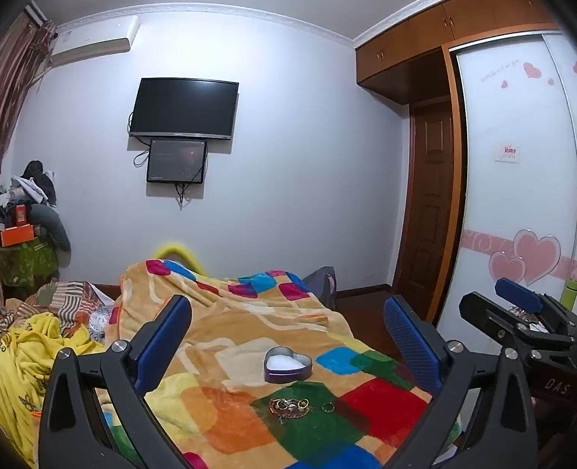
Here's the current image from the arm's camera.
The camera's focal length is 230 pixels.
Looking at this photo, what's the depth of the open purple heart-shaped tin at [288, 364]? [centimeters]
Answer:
~43.2 centimeters
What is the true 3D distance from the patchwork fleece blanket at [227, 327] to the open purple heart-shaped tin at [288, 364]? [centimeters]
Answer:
~19.0 centimeters
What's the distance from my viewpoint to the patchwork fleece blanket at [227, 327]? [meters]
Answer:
~0.537 meters
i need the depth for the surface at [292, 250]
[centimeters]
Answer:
~186.2 centimeters
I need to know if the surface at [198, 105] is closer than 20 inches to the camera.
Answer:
no
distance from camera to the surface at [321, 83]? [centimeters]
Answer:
~166.5 centimeters
